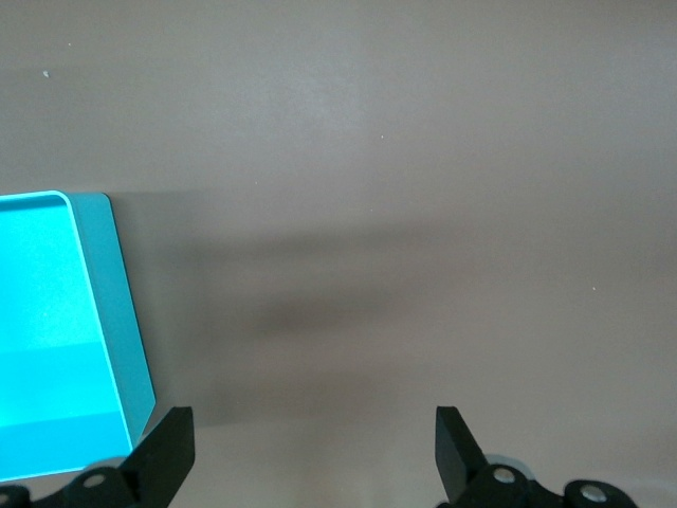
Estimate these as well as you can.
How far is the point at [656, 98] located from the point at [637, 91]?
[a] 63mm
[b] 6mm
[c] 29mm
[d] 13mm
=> c
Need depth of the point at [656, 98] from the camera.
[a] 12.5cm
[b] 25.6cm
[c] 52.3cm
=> c
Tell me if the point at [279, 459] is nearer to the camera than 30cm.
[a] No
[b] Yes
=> a
